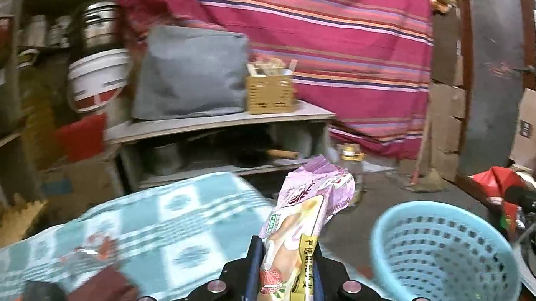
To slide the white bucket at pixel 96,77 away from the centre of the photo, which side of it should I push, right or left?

right

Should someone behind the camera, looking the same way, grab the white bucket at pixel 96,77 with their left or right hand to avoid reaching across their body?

left

